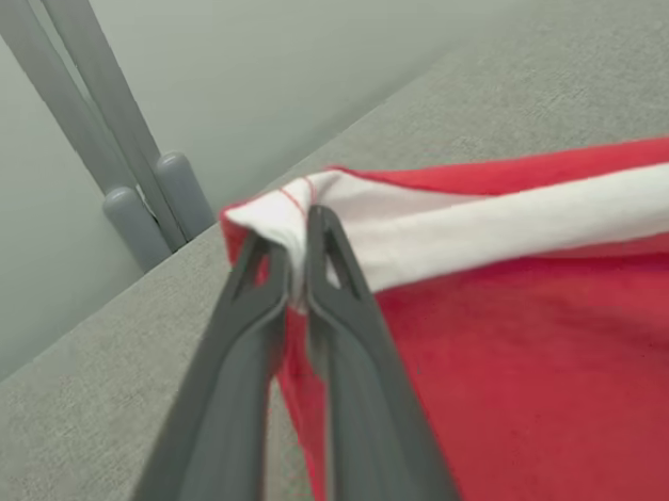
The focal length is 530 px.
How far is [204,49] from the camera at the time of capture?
51.4cm

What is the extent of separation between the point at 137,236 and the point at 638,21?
51.6 centimetres

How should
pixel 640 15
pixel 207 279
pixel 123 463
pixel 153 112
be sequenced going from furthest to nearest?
pixel 153 112 → pixel 640 15 → pixel 207 279 → pixel 123 463

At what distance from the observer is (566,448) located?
0.217m

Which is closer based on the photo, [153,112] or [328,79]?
[153,112]

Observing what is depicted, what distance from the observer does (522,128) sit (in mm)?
349

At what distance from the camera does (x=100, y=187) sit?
20.32 inches

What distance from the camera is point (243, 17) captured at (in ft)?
1.719

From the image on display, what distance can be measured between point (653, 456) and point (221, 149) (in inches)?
19.73

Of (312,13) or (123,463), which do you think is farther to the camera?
(312,13)

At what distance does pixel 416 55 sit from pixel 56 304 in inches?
22.84

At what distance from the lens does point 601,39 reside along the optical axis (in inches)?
16.22

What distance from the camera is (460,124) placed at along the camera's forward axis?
14.48 inches

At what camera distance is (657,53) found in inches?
15.17

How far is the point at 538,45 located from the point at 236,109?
0.321m

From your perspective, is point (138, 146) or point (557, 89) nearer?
point (557, 89)

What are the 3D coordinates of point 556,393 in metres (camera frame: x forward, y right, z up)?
(0.225, 0.088, -0.057)

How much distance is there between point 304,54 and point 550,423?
1.662 feet

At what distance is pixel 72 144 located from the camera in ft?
1.545

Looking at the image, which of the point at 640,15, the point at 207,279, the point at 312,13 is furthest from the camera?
the point at 312,13

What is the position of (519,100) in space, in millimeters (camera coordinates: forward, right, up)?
(372, 130, 106)

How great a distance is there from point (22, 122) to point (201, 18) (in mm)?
199

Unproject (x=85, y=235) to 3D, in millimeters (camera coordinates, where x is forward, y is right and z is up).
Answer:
(533, -266, 16)
